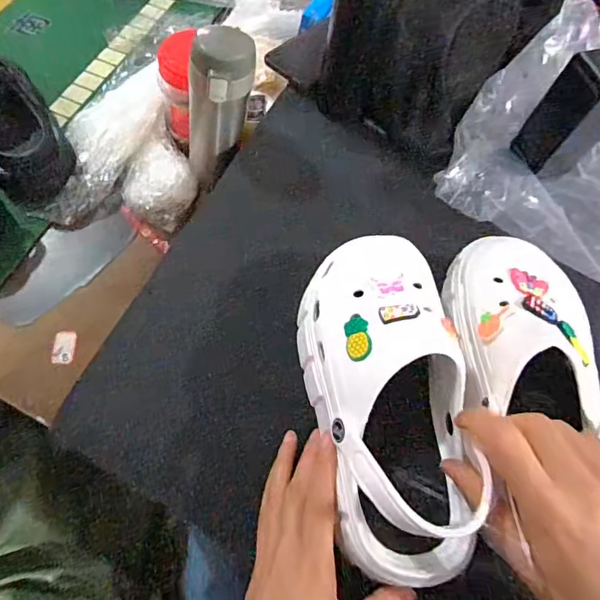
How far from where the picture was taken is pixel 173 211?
0.556 metres

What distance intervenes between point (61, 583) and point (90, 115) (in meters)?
0.676

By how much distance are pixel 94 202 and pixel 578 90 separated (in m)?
0.541

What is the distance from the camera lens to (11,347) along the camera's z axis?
1.673 ft

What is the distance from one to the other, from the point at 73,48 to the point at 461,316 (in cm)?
71.4

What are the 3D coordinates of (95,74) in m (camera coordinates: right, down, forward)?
(-0.315, -0.348, 0.671)

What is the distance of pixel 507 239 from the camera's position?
0.410 meters

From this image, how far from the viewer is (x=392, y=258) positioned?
39.0 cm

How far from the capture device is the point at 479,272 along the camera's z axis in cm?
39.9

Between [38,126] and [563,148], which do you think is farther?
[38,126]

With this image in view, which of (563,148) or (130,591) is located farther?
(130,591)

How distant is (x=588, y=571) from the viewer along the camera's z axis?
0.895 ft

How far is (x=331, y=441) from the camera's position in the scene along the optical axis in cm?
34.1

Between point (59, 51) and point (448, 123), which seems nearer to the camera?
point (448, 123)

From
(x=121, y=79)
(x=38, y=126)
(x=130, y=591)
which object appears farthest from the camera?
(x=130, y=591)

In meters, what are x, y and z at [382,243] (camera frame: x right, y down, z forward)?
(0.067, -0.050, 0.402)

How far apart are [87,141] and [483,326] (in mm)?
498

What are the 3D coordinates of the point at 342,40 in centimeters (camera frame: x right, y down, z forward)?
(4.3, -27.6, 48.4)

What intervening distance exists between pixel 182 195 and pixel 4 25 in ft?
1.635

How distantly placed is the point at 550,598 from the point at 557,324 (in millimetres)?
175

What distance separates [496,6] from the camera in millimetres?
558

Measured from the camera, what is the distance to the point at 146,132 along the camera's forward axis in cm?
59.7

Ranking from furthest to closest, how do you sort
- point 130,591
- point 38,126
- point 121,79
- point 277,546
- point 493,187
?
1. point 130,591
2. point 121,79
3. point 38,126
4. point 493,187
5. point 277,546
